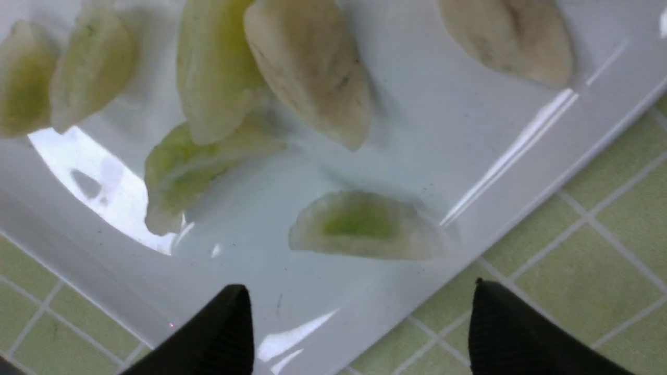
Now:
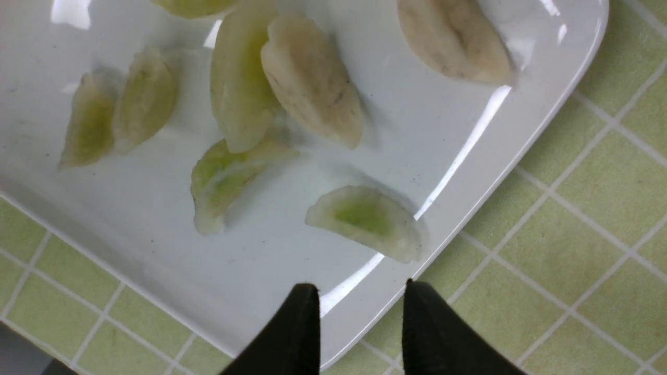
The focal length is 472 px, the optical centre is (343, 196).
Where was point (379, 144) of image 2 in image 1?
[388, 143]
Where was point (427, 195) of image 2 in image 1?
[440, 210]
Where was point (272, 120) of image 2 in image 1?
[255, 102]
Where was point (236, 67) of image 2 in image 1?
[210, 32]
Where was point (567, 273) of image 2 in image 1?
[593, 311]
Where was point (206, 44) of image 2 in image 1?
out of view
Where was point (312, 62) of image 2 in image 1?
[312, 34]
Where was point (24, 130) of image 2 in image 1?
out of view
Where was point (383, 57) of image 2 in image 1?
[405, 33]
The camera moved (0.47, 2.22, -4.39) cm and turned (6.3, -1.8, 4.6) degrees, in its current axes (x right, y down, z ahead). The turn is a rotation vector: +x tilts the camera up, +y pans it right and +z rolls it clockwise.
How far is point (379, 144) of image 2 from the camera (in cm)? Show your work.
Same point in image 1: (388, 143)
Lens distortion: small
Without the rotation = (388, 143) rotated by (-6.3, 1.8, -4.6) degrees = (400, 191)
Disparity in y = 191 - 144 = 47 px
Pixels from centre = 191 - 196 = -5 px
Depth = (focal length * move down - pixels from centre * move ahead) / disparity = (472 * 2.22 - (-5) * (-4.39)) / 47 = (1047.84 - 21.95) / 47 = 1025.89 / 47 = 21.8 cm
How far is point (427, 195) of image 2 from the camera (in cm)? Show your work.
Same point in image 1: (440, 210)
Lens distortion: small
Without the rotation = (440, 210) rotated by (-6.3, 1.8, -4.6) degrees = (459, 254)
Disparity in y = 254 - 195 = 59 px
Pixels from centre = 254 - 196 = 58 px
Depth = (focal length * move down - pixels from centre * move ahead) / disparity = (472 * 2.22 - 58 * (-4.39)) / 59 = (1047.84 - (-254.62)) / 59 = 1302.46 / 59 = 22.1 cm
